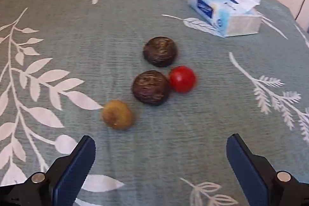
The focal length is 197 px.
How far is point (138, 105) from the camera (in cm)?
19.7
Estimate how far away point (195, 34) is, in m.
0.295
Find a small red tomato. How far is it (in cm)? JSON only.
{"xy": [182, 79], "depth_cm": 20.5}
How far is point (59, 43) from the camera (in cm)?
23.9
